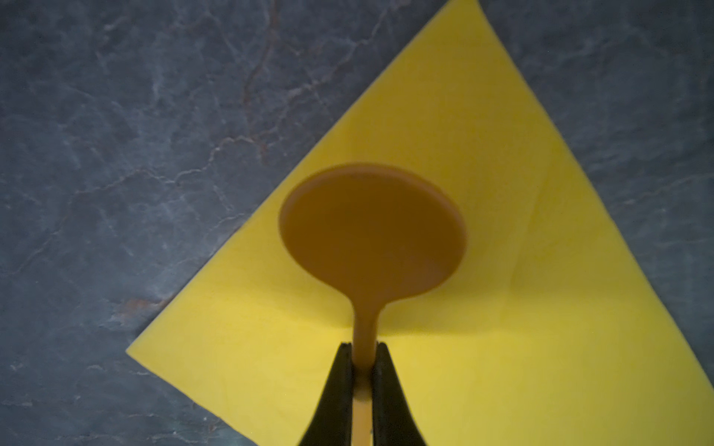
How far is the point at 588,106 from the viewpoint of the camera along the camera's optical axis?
6.8cm

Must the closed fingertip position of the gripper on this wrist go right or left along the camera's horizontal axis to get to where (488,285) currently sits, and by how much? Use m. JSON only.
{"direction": "right", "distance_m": 0.047}

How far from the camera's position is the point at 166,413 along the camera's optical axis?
0.15m

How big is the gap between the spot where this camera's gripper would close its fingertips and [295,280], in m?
0.04

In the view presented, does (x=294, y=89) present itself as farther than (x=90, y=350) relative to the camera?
No

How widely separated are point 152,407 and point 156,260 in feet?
0.36

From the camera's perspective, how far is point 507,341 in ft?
0.32

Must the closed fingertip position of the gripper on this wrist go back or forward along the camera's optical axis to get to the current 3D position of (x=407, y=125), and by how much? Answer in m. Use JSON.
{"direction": "back", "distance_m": 0.019}

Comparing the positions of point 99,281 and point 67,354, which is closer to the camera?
point 99,281

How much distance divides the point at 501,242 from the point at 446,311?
0.107 feet

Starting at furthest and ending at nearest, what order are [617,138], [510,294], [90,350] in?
[90,350], [510,294], [617,138]

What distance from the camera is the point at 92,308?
129mm

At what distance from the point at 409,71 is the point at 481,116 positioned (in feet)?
0.08

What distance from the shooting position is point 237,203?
9.4cm

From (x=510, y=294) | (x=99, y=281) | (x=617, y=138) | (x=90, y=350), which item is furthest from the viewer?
(x=90, y=350)

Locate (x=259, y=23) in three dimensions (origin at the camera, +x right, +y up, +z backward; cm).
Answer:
(-2.9, 5.1, -7.2)

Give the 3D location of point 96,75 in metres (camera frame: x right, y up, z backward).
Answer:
(-0.089, 0.044, -0.084)

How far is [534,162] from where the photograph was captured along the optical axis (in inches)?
2.91

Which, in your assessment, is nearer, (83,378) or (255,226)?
(255,226)

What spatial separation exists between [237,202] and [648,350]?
0.16 meters

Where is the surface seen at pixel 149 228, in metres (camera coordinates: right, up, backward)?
(-0.088, -0.005, -0.104)

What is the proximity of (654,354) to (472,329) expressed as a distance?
6.4cm

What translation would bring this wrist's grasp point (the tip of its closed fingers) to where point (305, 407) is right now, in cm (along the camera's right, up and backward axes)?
(-2.8, -4.4, -3.6)

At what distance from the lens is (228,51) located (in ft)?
0.25

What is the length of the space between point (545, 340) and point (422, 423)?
0.07 m

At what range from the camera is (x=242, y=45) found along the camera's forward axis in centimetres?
7.4

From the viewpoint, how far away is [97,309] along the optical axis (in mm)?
128
